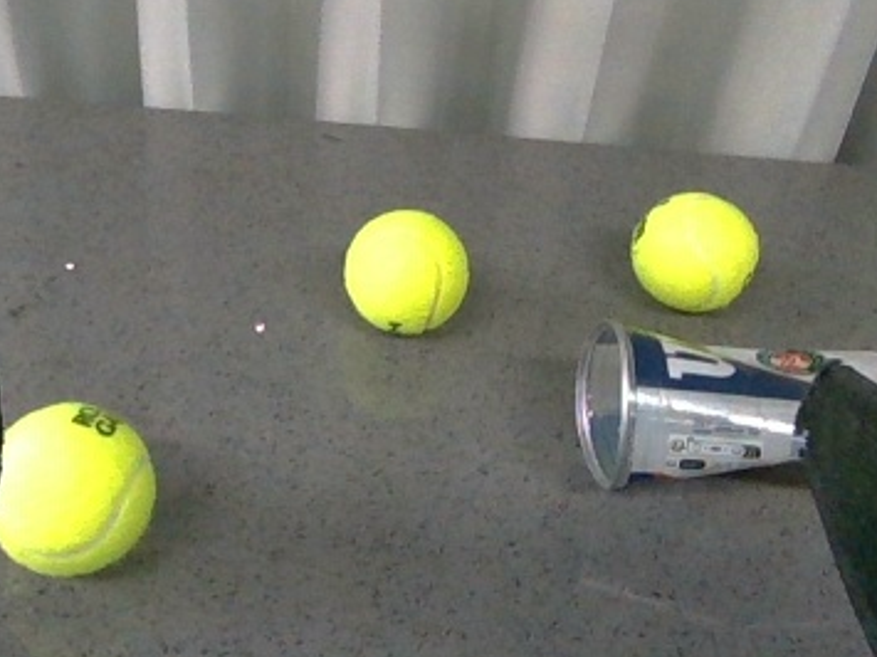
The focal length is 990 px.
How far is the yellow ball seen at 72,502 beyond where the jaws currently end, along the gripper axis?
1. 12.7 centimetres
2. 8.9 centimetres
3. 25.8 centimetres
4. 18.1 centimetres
4
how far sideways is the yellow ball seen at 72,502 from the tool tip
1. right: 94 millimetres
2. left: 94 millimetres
2
